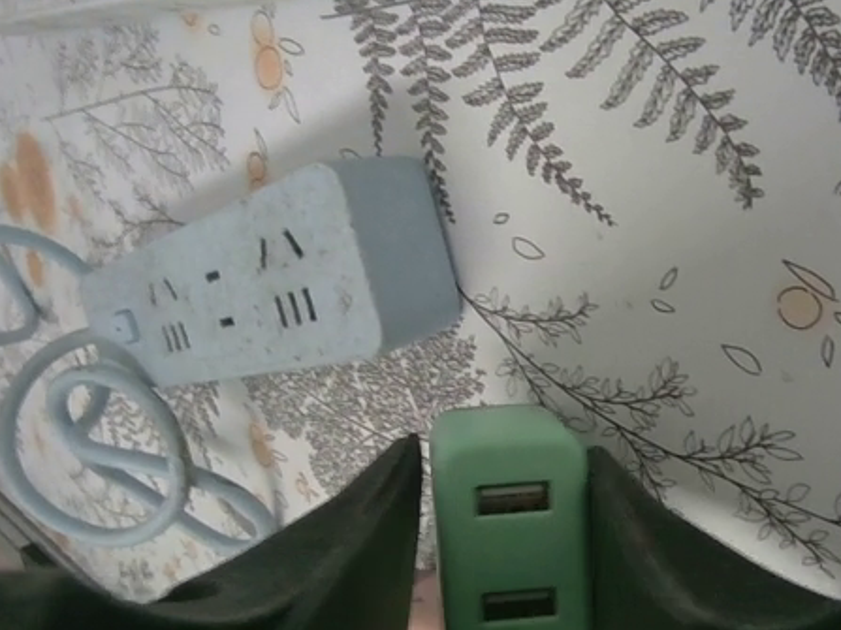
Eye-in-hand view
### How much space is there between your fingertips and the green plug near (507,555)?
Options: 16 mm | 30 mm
30 mm

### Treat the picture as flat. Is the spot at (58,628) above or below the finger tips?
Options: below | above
below

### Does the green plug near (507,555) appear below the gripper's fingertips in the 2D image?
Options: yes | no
yes

